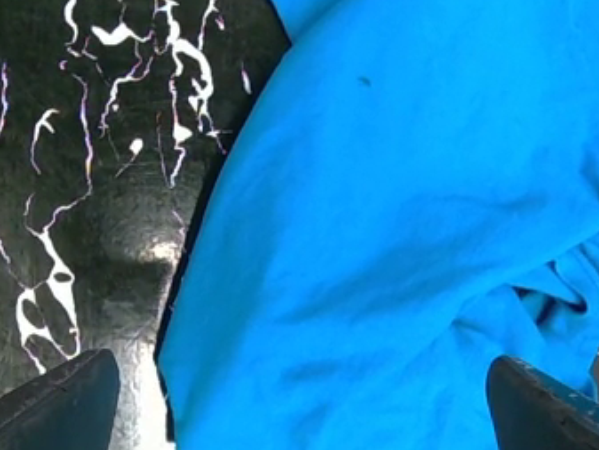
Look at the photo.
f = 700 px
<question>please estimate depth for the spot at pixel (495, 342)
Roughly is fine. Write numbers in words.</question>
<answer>Three hundred thirty-one millimetres</answer>
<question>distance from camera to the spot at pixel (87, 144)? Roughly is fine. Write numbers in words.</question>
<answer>Three hundred four millimetres</answer>
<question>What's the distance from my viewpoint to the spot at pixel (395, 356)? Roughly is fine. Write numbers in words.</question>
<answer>Two hundred ninety-one millimetres</answer>
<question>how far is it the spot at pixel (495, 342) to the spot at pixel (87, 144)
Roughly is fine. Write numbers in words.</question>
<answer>Two hundred nine millimetres</answer>
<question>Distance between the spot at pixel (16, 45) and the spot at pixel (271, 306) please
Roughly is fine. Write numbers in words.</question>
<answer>One hundred fifty millimetres</answer>
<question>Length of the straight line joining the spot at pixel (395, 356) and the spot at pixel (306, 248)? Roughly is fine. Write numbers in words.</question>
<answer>Sixty millimetres</answer>
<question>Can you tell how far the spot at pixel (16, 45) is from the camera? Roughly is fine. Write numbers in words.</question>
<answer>Two hundred ninety-three millimetres</answer>
